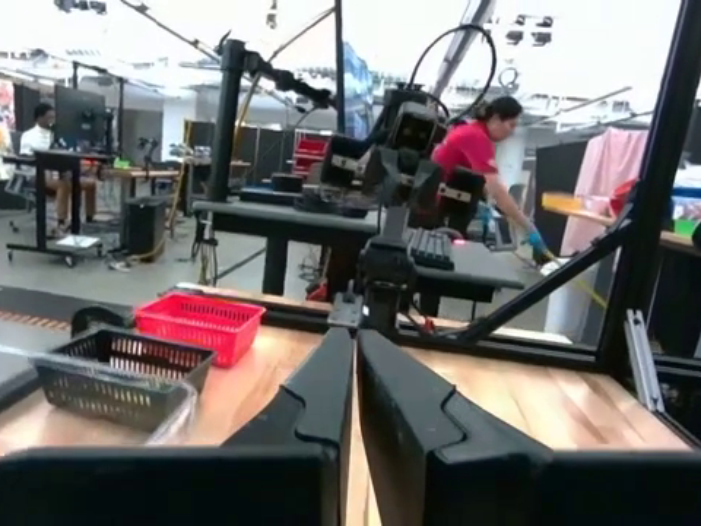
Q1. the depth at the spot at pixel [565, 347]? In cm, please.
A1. 79.9 centimetres

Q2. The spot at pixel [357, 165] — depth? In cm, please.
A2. 56.2 centimetres

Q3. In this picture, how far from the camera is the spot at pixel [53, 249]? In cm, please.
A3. 392.5 centimetres

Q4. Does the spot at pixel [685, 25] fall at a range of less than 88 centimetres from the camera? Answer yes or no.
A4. yes

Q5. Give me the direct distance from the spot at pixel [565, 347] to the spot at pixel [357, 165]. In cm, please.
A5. 48.7 centimetres

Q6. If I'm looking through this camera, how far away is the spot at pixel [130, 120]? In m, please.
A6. 5.010 metres

